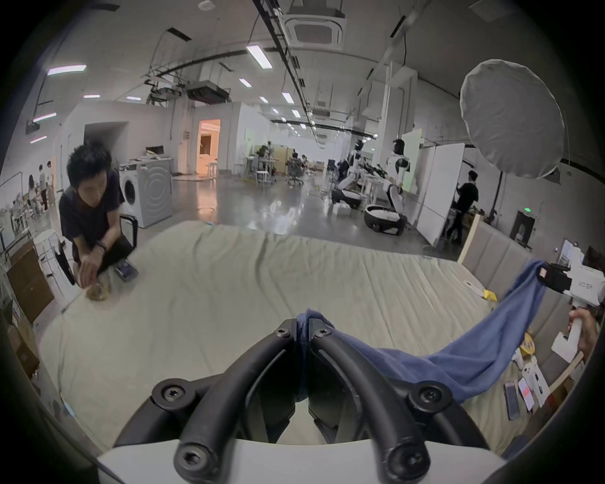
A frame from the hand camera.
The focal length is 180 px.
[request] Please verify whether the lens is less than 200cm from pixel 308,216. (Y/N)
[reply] N
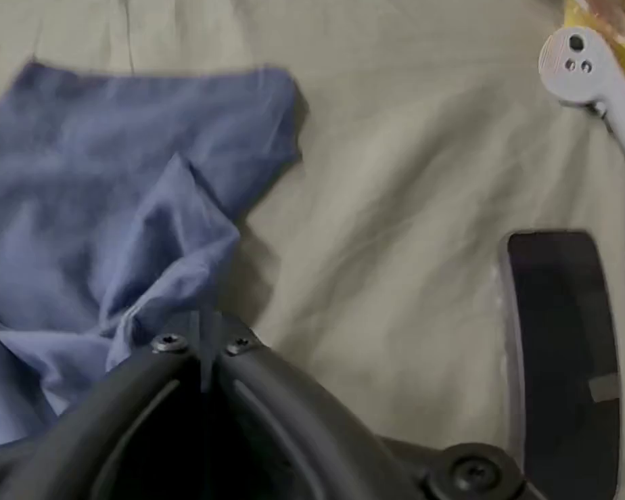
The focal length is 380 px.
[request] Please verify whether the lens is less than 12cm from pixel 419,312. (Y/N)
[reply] N
